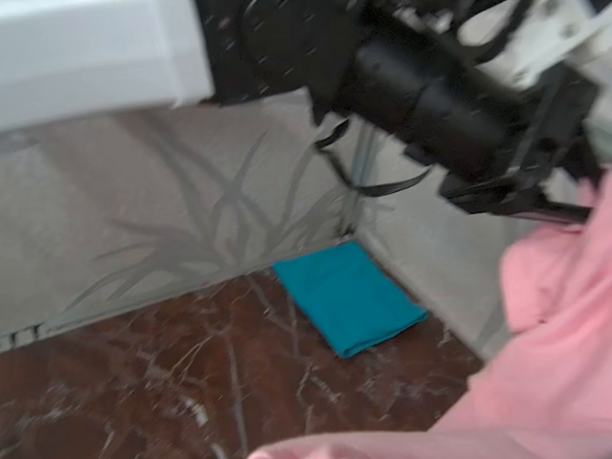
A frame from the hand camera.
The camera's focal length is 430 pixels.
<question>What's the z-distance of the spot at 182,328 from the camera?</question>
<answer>27.3in.</answer>
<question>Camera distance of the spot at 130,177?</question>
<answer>27.6in.</answer>
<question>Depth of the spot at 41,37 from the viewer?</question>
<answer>7.4in.</answer>
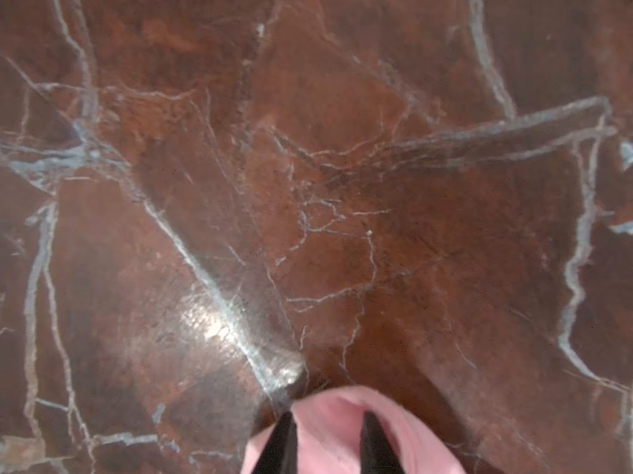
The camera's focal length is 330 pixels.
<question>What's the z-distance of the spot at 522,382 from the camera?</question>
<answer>4.2in.</answer>
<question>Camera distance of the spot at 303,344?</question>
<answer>4.4in.</answer>
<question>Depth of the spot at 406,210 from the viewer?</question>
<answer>3.9in.</answer>
